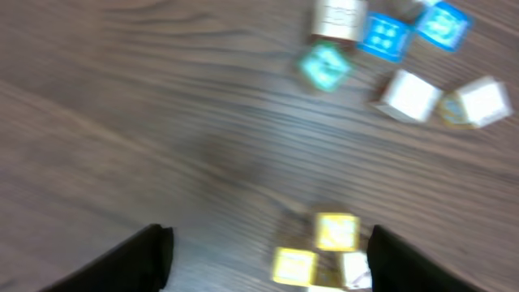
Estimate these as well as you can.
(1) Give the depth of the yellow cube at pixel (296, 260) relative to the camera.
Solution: 0.213 m
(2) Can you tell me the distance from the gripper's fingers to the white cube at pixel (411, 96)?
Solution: 0.179 m
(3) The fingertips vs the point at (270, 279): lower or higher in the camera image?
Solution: higher
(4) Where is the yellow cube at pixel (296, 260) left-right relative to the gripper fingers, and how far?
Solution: right by 0.030 m
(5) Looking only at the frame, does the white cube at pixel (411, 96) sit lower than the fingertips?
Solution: no
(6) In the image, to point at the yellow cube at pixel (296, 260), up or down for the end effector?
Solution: down
